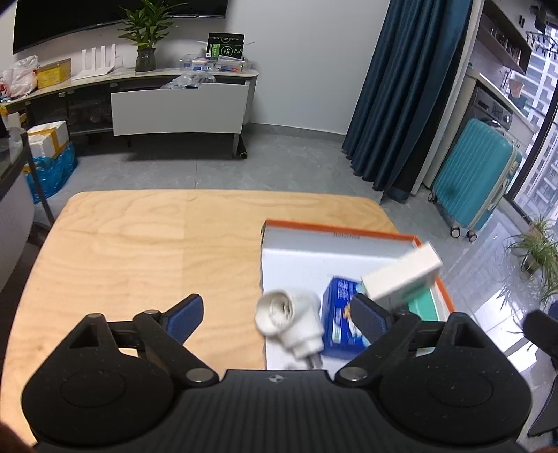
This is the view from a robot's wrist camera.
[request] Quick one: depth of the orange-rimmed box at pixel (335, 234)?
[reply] 12.2 inches, roughly.
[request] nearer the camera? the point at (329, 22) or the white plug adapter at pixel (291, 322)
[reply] The white plug adapter at pixel (291, 322) is the nearer one.
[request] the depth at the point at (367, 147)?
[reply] Depth: 49.2 inches.
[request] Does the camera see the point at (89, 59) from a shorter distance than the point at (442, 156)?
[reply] yep
